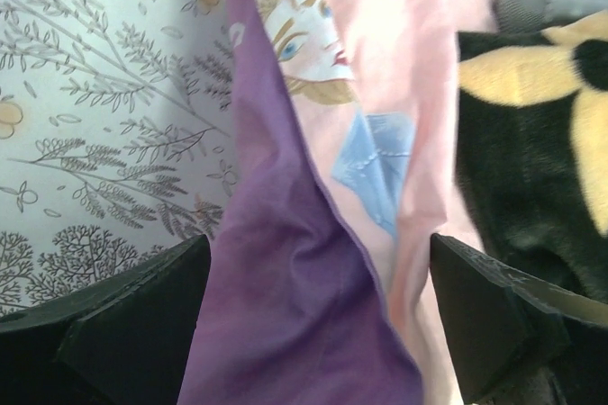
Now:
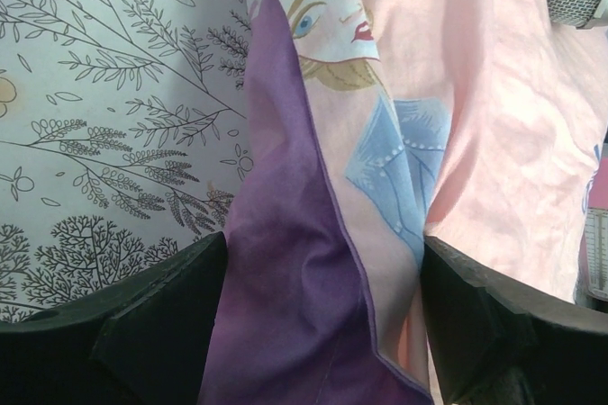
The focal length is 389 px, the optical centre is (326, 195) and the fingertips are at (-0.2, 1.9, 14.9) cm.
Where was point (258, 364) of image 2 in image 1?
[253, 349]
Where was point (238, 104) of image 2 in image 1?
[222, 124]
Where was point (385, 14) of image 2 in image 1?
[355, 42]
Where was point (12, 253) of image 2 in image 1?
[17, 259]
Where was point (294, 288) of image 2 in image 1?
[283, 281]
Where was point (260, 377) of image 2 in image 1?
[255, 359]
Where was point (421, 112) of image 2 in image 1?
[390, 124]
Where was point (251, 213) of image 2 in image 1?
[243, 215]
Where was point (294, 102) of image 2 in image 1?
[280, 117]
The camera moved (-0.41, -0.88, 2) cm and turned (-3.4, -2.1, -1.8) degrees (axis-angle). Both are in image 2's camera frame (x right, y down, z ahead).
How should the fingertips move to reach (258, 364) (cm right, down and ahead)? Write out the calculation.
Same point in image 1: (253, 349)
Lens distortion: small
Corrected for the turn = (253, 349) rotated by (3.4, 2.1, 1.8) degrees = (265, 320)
Disparity in y = 320 - 364 = -44 px
Pixels from centre = 320 - 195 = 125 px
Depth = (focal length * move down - pixels from centre * move ahead) / disparity = (389 * (-0.88) - 125 * 2) / (-44) = (-342.32 - 250) / (-44) = -592.32 / (-44) = 13.5 cm
Right of the camera = (x - centre x) * depth / focal length = (258 - 326) * 13.5 / 389 = -2.4 cm
Down from the camera = (y - centre y) * depth / focal length = (364 - 195) * 13.5 / 389 = 5.9 cm
Offset = (right, down, depth) - fingertips = (-2.4, 5.9, 13.5) - (-0.2, 1.9, 14.9) = (-2.2, 4.0, -1.4) cm
Between the fingers? maybe
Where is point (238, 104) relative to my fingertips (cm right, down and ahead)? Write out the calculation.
Same point in image 1: (222, 124)
Lens distortion: small
Corrected for the turn = (222, 124) rotated by (3.4, 2.1, 1.8) degrees = (239, 98)
Disparity in y = 98 - 104 = -6 px, too small to triangulate
Depth ~ 21.0 cm
Right of the camera = (x - centre x) * depth / focal length = (238 - 326) * 21.0 / 389 = -4.8 cm
Down from the camera = (y - centre y) * depth / focal length = (104 - 195) * 21.0 / 389 = -4.9 cm
Offset = (right, down, depth) - fingertips = (-4.8, -4.9, 21.0) - (-0.2, 1.9, 14.9) = (-4.6, -6.8, 6.1) cm
Between the fingers? no
